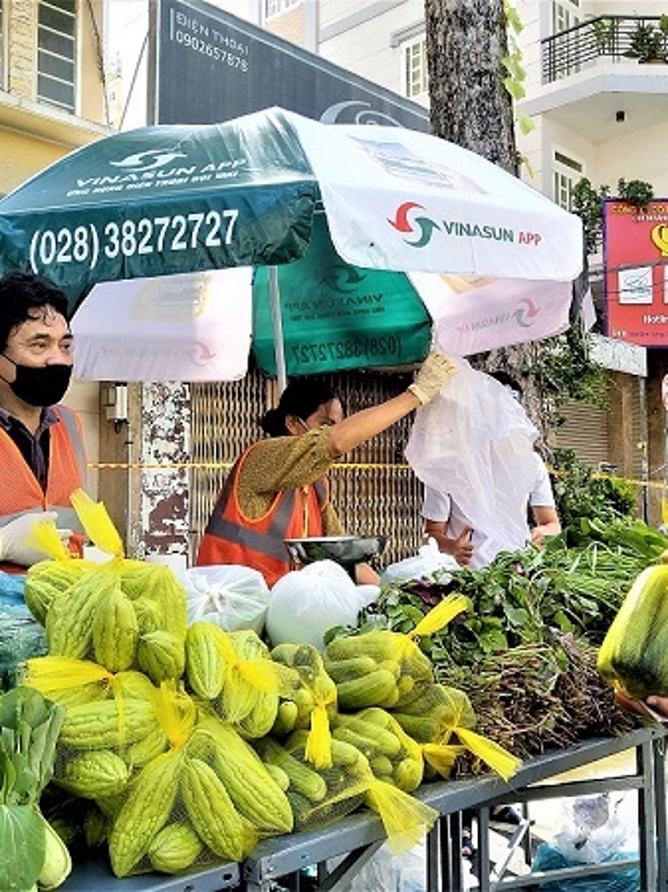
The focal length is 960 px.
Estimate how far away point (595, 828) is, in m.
3.543
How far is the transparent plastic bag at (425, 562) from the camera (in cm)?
284.2
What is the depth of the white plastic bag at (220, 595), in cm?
236.5
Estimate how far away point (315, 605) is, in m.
2.355
